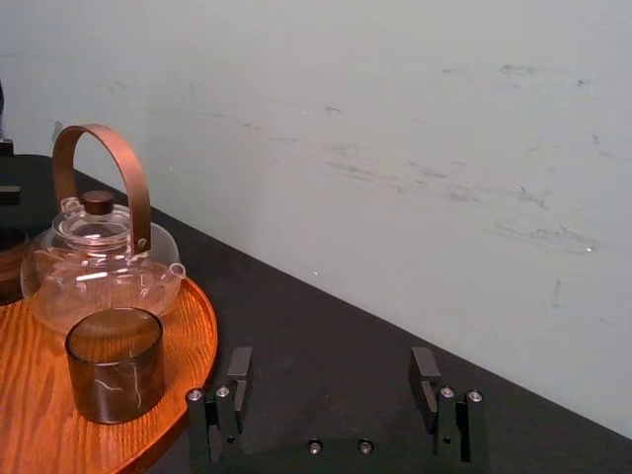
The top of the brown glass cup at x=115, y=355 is 6.6 cm above the table.
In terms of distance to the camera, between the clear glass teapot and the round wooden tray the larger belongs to the clear glass teapot.
